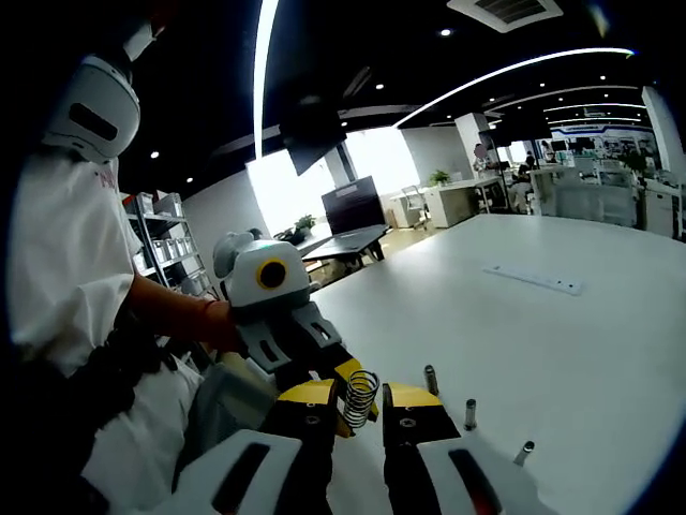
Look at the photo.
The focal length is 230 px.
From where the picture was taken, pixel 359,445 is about 0.24 m away.
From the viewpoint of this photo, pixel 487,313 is 0.40 m away.
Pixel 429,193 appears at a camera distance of 3.78 m.
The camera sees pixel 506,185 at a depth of 3.31 m.
